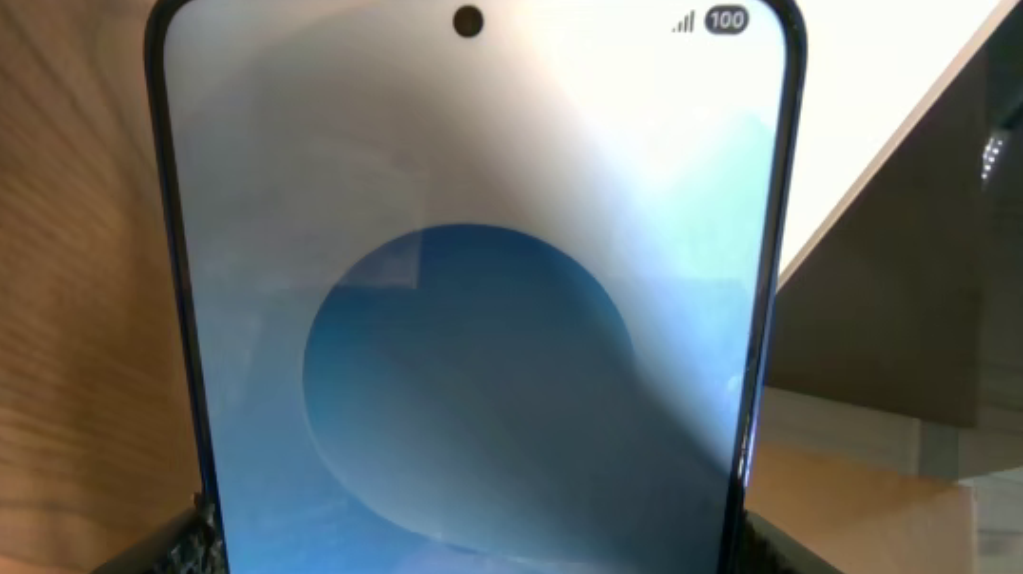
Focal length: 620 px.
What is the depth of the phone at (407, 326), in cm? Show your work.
Physical size ≈ 7.6 cm
Opposite edges: (181, 326), (765, 326)
Size in the image = 765 - 181 = 584 px
Distance = focal length · physical size / size in the image = 620 · 7.6 / 584 = 8.1 cm
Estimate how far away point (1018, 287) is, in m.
2.60
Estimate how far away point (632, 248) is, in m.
0.08
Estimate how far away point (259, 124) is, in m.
0.07
